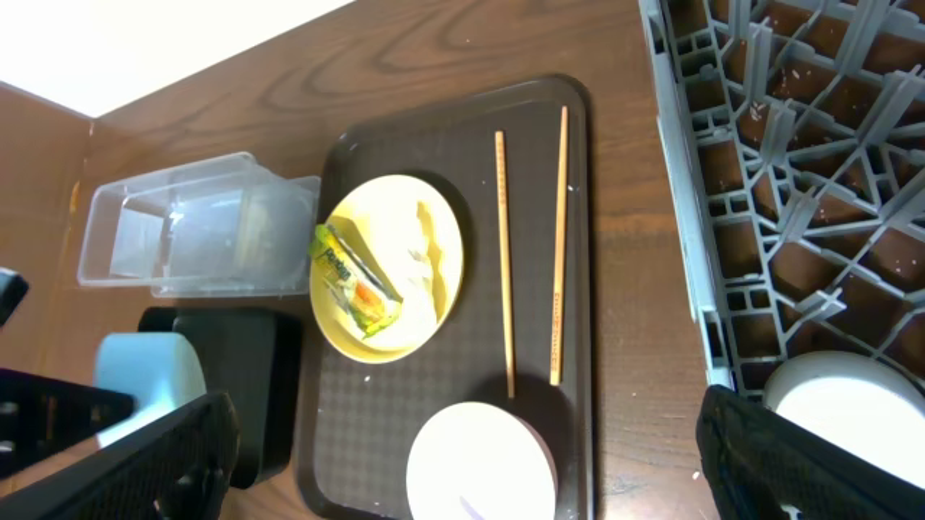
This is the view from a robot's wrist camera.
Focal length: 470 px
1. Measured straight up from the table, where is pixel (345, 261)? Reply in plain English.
It's 2.0cm up.
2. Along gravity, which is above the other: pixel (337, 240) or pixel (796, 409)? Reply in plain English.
It's pixel (796, 409).
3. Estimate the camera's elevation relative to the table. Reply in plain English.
It's 37.6cm up.
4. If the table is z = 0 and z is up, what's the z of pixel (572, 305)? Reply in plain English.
It's 0.0cm up.
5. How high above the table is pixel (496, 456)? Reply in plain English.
It's 2.3cm up.
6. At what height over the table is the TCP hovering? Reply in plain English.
I'd estimate 28.9cm.
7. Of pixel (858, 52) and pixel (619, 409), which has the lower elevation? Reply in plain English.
Pixel (619, 409) is lower.
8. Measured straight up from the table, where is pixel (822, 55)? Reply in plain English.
It's 1.6cm up.
